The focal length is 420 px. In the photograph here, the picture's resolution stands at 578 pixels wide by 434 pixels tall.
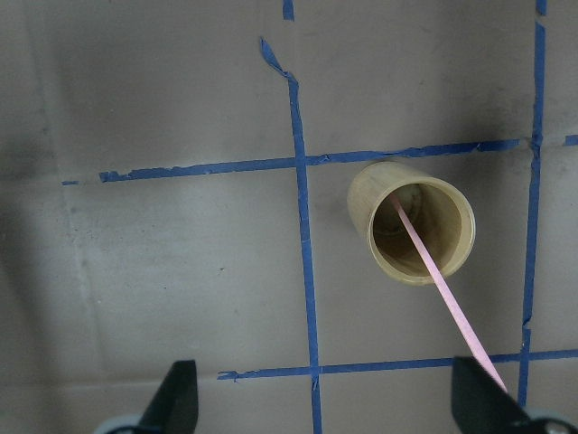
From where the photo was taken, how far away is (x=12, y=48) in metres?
0.406

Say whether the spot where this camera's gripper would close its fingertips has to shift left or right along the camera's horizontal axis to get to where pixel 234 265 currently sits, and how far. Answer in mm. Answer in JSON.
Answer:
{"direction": "left", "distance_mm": 76}

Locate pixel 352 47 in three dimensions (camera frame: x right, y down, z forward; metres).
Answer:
(0.056, -0.159, 0.399)

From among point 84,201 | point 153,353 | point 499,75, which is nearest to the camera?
point 499,75

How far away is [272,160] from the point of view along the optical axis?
42.5 cm

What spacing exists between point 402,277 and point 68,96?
1.190 feet

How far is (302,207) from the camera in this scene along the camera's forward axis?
1.427ft

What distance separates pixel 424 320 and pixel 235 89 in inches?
12.50

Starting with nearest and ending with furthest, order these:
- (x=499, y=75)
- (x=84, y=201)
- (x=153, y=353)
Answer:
(x=499, y=75) < (x=84, y=201) < (x=153, y=353)

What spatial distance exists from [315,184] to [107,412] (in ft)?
1.209

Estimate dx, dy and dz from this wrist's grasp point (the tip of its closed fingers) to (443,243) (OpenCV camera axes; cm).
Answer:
(11.3, -3.6, 18.5)

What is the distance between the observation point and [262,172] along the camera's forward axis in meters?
0.428

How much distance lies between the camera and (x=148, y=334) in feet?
1.548

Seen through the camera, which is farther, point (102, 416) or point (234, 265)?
point (102, 416)

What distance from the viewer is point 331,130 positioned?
1.368 ft

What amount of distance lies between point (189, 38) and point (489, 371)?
374mm

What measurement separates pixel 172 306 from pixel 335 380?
0.203 metres

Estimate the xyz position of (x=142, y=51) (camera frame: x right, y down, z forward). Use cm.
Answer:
(-14.7, -15.7, 40.4)

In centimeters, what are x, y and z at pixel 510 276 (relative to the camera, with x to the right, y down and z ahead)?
(23.2, 6.7, 44.7)

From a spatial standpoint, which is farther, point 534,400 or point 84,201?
point 534,400

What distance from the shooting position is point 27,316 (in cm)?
47.0

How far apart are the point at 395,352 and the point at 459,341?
72 millimetres

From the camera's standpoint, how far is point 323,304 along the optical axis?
459 millimetres

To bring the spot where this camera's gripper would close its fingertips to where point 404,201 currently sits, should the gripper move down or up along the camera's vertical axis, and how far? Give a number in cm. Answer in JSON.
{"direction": "up", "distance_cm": 7.3}

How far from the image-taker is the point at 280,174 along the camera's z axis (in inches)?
16.84

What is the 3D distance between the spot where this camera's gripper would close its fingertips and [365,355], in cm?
33.5
